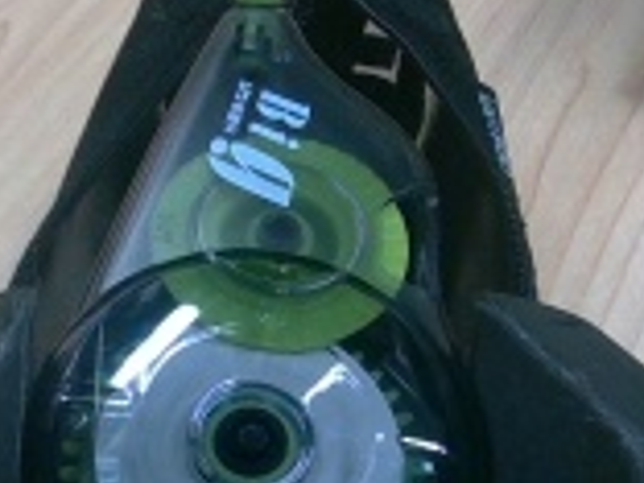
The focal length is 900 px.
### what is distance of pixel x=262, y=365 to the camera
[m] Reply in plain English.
In camera coordinates, pixel x=262, y=365 has a depth of 0.094 metres.

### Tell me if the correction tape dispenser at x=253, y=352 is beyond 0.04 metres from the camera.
Yes

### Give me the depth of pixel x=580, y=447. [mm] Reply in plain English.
Relative to the camera, pixel x=580, y=447 sits at a depth of 83 millimetres.

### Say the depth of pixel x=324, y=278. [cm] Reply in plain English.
Looking through the camera, pixel x=324, y=278 is about 9.8 centimetres away.

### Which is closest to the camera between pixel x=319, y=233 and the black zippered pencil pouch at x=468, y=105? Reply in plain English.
Of pixel x=319, y=233 and the black zippered pencil pouch at x=468, y=105, the shallower in depth is pixel x=319, y=233.

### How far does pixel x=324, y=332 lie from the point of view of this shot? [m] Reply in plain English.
From where the picture was taken, pixel x=324, y=332 is about 0.096 metres away.

